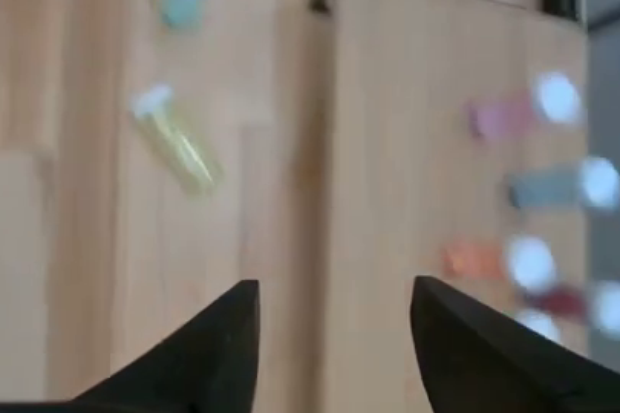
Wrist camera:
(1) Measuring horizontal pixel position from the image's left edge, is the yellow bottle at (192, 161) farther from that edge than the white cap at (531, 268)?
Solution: no
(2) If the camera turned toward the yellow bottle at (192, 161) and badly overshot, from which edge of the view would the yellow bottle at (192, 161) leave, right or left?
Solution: right
